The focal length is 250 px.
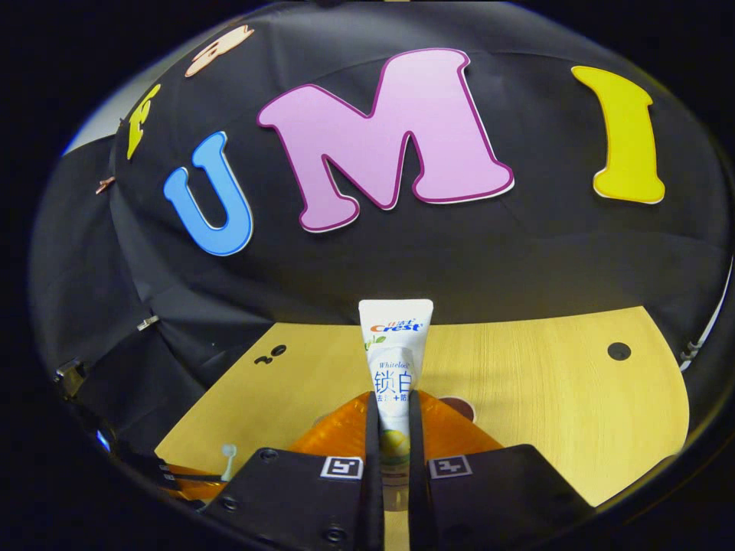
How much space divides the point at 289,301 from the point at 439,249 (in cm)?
43.9

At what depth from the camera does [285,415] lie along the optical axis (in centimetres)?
42.3

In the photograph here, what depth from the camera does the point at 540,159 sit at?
24.7 centimetres

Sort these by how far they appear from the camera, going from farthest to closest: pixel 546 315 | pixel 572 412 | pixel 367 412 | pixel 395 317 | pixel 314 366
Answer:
1. pixel 314 366
2. pixel 546 315
3. pixel 572 412
4. pixel 395 317
5. pixel 367 412

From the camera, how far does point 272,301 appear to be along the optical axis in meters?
0.670

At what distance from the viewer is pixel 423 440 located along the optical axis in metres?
0.078

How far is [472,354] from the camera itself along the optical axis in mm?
431

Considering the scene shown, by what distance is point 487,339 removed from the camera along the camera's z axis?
452 millimetres

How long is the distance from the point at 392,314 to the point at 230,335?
876 millimetres

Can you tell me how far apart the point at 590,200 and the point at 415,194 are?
29.2 cm

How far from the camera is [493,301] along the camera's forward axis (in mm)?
443

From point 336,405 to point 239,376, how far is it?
37.5 cm

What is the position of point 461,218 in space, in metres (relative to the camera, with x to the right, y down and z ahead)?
(0.142, -0.101, 0.349)

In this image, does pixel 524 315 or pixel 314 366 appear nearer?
pixel 524 315

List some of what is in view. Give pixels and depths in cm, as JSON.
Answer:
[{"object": "toothpaste", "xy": [393, 360], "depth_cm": 13.4}]

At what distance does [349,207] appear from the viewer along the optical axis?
38.4 centimetres

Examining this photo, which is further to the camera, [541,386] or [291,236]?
[291,236]

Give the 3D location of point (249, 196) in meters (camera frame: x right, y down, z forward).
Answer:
(-0.236, -0.177, 0.423)
